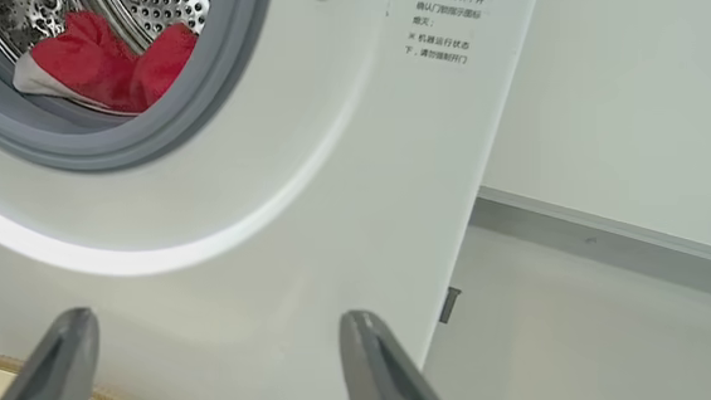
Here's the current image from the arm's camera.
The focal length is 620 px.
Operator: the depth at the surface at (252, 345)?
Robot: around 41.1 cm
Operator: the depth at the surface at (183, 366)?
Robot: around 44.0 cm
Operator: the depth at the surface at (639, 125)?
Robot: around 86.2 cm
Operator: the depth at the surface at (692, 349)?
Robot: around 83.1 cm
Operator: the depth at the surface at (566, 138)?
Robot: around 89.3 cm
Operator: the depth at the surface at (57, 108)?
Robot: around 44.8 cm
